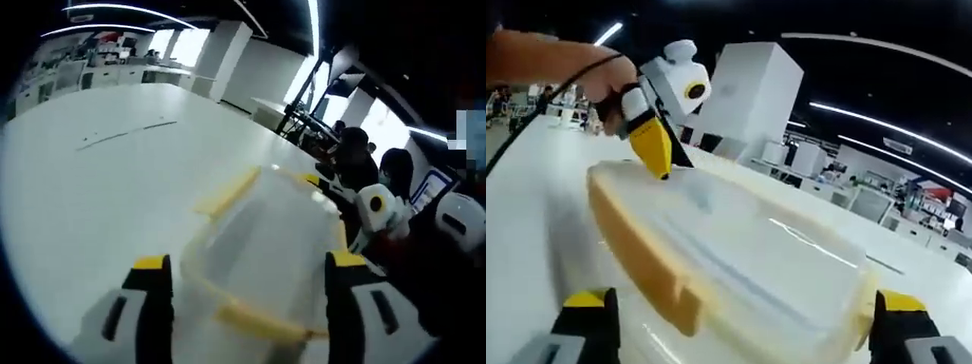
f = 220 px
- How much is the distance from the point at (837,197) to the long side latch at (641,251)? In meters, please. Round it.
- 2.4 meters
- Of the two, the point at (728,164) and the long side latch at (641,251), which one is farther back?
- the point at (728,164)
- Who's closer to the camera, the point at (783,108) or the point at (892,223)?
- the point at (892,223)
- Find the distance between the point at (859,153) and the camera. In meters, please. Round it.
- 5.1 meters
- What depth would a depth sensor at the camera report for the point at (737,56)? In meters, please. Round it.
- 3.2 meters
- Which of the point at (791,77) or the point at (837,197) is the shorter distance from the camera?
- the point at (837,197)
